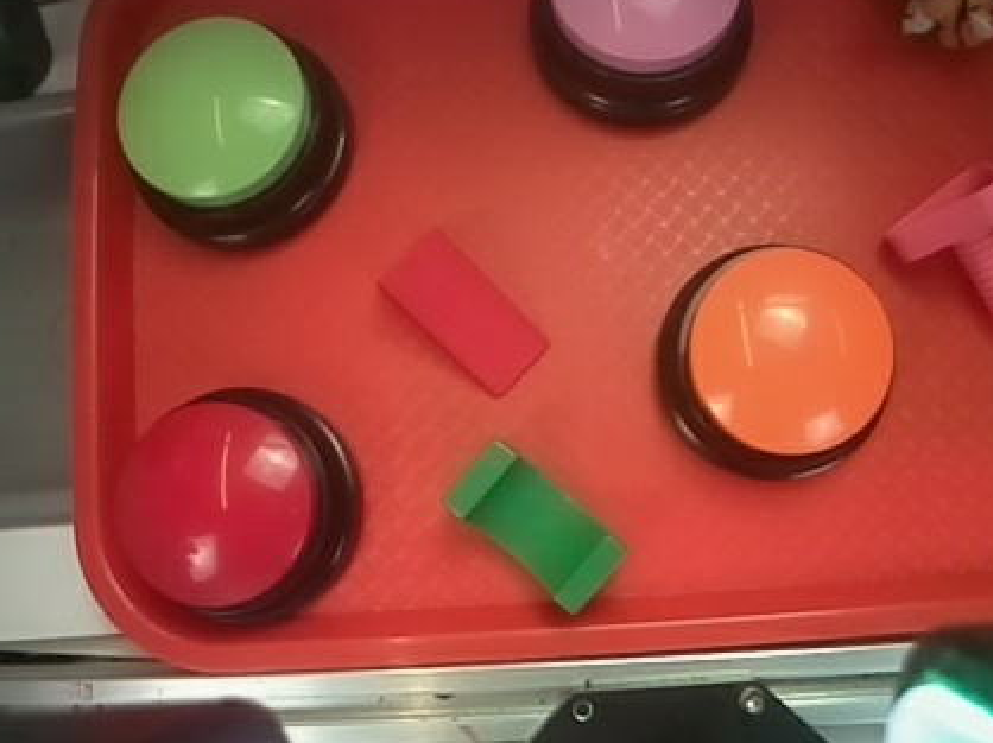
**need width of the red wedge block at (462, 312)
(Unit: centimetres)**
3.2 centimetres

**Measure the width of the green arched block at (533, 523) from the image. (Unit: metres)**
0.030 metres

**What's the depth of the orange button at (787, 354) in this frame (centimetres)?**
26.9 centimetres

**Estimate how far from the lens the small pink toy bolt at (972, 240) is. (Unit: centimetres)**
28.3 centimetres

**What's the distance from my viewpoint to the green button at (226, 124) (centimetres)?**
27.4 centimetres

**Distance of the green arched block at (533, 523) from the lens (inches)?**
11.4 inches

